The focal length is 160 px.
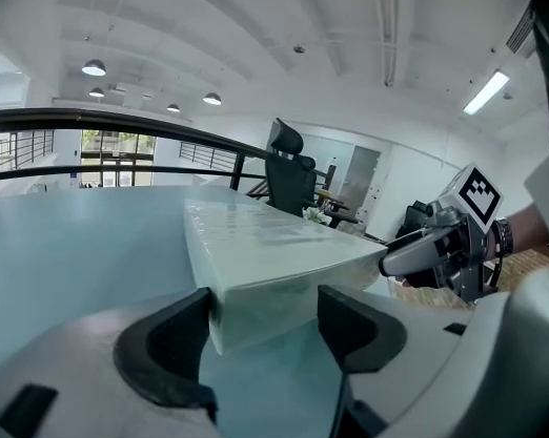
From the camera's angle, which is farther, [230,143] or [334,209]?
[334,209]

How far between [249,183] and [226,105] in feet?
12.713

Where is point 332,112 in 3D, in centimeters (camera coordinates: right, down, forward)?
(148.9, -261.6, 337.7)

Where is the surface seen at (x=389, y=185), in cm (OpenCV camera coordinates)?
(257.7, -72.2, 310.1)

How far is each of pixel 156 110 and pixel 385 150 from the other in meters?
8.756

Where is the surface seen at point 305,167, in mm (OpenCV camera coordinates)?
(360, -589, 1752)

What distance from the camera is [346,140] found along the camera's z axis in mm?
4904

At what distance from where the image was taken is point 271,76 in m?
3.905

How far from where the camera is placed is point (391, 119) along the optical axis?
8.932 ft

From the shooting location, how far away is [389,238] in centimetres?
326.1

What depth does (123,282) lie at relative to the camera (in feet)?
0.507

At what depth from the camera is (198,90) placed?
4.925 metres

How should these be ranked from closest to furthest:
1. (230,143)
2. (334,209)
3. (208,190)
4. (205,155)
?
(208,190)
(230,143)
(334,209)
(205,155)

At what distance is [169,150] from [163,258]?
8726 millimetres

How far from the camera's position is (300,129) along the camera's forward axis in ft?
17.297

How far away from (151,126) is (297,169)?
0.925 meters

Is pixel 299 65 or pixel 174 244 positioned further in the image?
pixel 299 65

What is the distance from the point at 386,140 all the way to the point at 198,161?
22.845 ft

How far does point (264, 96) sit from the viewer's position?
420.3 centimetres

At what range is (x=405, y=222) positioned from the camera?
2700mm

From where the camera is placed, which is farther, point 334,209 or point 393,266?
point 334,209

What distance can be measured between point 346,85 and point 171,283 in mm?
4823

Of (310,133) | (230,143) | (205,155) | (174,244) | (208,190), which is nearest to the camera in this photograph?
(174,244)
